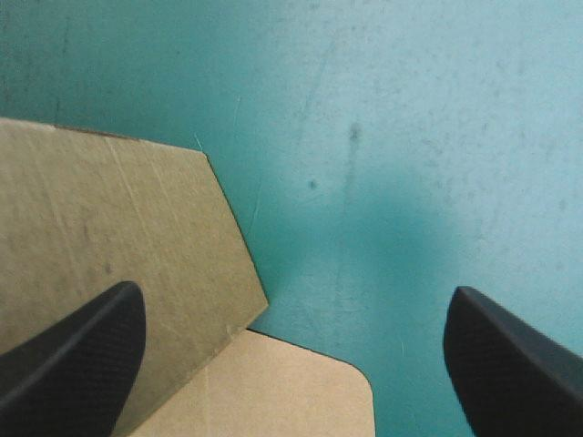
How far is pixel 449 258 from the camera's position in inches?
9.60

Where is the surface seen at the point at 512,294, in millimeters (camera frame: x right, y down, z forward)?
(116, 51, 237)

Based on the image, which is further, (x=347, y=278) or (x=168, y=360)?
(x=347, y=278)

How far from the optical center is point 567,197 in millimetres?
230

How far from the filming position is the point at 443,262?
24.5 centimetres

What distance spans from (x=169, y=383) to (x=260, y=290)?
0.11 m

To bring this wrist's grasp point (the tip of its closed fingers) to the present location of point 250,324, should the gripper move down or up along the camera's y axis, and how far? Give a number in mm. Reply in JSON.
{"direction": "down", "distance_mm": 44}

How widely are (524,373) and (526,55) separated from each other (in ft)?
0.65

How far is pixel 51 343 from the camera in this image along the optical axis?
86mm

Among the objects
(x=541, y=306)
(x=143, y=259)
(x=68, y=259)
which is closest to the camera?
(x=68, y=259)

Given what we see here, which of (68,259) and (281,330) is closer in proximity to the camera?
(68,259)

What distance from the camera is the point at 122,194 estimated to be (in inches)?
6.85

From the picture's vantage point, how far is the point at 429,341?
24.7cm

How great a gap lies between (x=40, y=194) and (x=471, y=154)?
0.660 feet

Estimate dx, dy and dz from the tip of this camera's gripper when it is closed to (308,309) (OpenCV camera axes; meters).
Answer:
(0.009, 0.033, 0.140)

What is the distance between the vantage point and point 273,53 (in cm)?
26.2

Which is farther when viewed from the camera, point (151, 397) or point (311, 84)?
point (311, 84)

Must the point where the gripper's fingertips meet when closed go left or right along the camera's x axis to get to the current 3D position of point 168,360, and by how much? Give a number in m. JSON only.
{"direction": "left", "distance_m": 0.043}

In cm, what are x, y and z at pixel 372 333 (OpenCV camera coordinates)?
(4.6, 7.7, 25.4)

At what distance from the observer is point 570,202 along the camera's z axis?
0.23m

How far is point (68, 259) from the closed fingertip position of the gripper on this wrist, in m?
0.07

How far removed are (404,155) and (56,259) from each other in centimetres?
18.0

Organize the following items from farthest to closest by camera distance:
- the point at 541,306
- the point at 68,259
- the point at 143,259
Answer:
the point at 541,306
the point at 143,259
the point at 68,259

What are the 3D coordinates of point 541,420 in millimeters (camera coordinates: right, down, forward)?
(44, 39, 80)

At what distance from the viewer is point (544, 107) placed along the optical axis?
23.2 cm

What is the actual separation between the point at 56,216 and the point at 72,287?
23 millimetres

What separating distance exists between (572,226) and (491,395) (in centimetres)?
16.8
